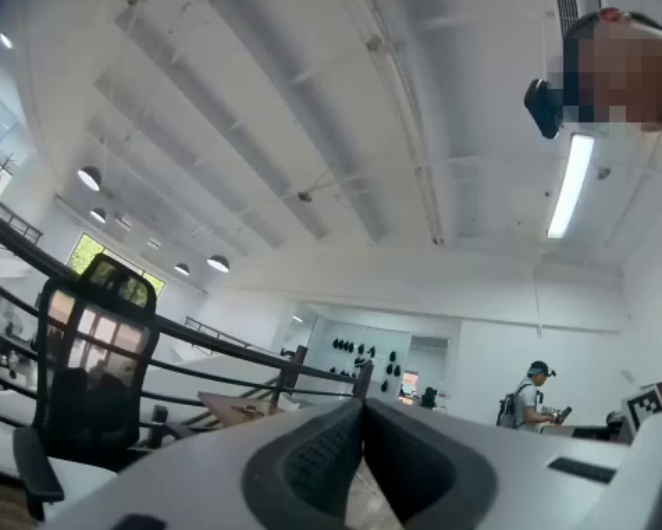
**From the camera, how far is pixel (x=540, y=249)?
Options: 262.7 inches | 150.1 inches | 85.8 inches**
85.8 inches

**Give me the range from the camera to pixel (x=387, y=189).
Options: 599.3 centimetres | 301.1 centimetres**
301.1 centimetres

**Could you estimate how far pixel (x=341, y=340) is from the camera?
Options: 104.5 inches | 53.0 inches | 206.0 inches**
206.0 inches

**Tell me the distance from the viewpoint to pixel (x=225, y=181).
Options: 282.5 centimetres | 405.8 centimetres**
405.8 centimetres

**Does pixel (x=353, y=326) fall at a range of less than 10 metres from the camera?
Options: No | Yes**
Yes

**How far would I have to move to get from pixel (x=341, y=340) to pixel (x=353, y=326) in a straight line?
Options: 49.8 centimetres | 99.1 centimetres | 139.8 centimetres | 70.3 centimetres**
49.8 centimetres

